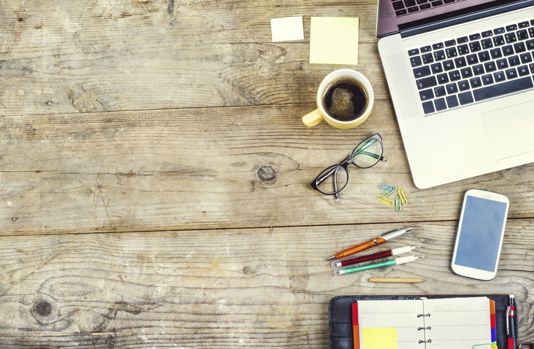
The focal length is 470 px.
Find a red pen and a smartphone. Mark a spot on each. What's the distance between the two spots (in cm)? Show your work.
Red pen: pixel (372, 256), depth: about 72.4 cm
Smartphone: pixel (480, 234), depth: about 71.1 cm
Difference in the image plane: about 16.5 cm
Depth difference = 72.4 - 71.1 = 1.3 cm
Distance = sqrt(difference in the image plane^2 + depth difference^2) = sqrt(16.5^2 + 1.3^2) = 16.6 cm
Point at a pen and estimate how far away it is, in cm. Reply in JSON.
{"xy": [377, 265], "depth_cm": 72.1}
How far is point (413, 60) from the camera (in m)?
0.71
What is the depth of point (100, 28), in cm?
78.2
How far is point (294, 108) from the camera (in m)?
0.75
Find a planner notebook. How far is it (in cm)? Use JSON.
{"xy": [424, 323], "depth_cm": 69.8}
